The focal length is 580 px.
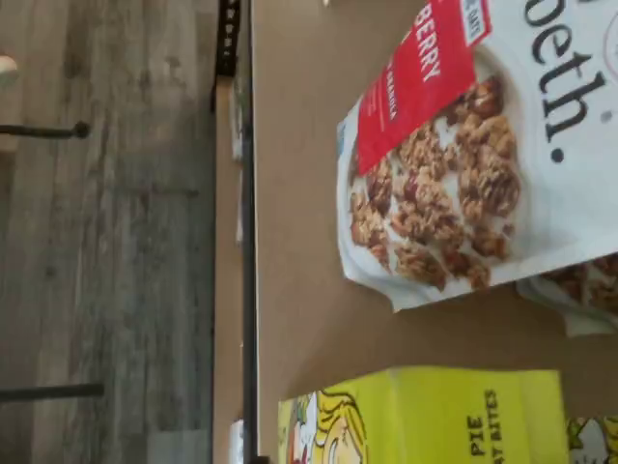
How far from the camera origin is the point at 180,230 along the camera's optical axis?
106.6 cm

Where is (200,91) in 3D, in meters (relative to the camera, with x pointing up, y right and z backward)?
(0.303, -0.235, -1.172)

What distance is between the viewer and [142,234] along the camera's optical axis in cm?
104.9

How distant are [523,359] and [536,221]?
0.479 ft

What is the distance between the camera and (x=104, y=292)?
100.2cm

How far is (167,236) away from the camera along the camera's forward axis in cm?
105.8

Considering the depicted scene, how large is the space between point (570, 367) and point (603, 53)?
200mm

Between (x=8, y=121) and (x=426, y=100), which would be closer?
(x=426, y=100)

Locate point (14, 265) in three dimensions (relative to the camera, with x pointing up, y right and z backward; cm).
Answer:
(-3.8, -50.8, -98.7)

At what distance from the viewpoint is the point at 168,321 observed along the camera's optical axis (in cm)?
100.8

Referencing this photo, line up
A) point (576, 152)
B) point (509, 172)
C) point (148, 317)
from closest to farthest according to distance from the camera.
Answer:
point (576, 152), point (509, 172), point (148, 317)

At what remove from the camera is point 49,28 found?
3.781ft

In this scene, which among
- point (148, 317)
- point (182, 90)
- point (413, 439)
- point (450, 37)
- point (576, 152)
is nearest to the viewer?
point (413, 439)

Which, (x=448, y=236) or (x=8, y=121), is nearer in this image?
(x=448, y=236)

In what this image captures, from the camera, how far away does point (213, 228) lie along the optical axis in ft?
3.545

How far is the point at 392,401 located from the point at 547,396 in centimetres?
4.3

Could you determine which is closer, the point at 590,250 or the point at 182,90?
the point at 590,250

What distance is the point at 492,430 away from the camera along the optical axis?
148 mm

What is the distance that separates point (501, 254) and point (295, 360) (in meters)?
0.124

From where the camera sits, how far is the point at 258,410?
28.8cm

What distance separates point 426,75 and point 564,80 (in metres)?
0.068

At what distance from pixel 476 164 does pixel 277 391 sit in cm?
15.0

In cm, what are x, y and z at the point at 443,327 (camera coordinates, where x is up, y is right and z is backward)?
(-4.6, 6.9, -31.8)
